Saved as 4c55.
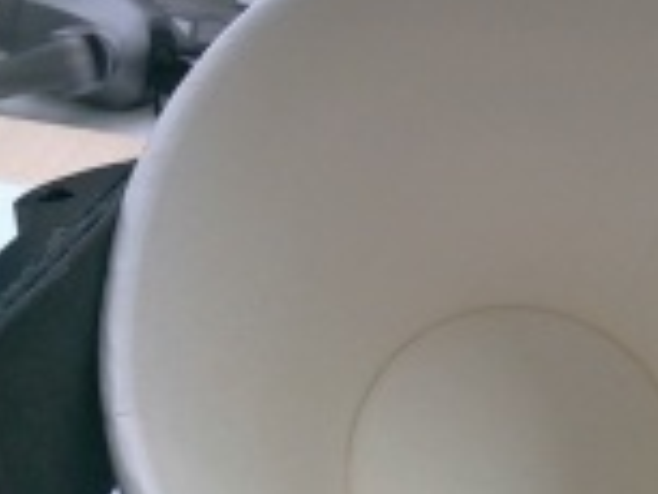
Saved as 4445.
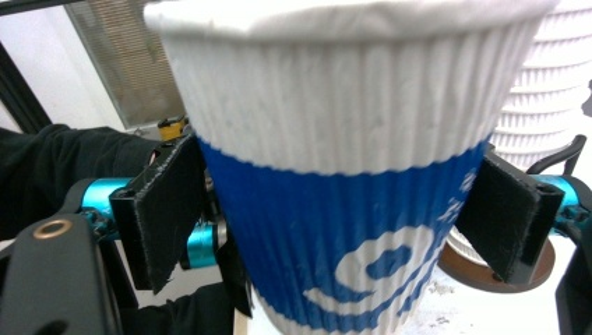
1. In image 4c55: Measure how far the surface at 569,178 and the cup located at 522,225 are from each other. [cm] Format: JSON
{"estimate_cm": 0.9}
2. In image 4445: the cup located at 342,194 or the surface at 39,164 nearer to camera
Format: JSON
{"estimate": "cup located at 342,194"}
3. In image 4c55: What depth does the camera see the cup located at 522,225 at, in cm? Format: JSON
{"estimate_cm": 11.0}
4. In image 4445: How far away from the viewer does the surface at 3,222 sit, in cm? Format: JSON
{"estimate_cm": 31.4}
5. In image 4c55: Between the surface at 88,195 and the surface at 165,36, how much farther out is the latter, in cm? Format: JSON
{"estimate_cm": 196.5}
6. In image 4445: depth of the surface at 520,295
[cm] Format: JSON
{"estimate_cm": 25.2}
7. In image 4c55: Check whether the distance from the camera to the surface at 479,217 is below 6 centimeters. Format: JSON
{"estimate": false}
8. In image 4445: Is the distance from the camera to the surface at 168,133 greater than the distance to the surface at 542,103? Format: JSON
{"estimate": true}
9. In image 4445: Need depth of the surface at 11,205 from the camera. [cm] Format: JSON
{"estimate_cm": 30.8}
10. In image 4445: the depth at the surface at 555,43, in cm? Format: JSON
{"estimate_cm": 17.2}
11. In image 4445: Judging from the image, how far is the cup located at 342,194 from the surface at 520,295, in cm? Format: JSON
{"estimate_cm": 28.6}
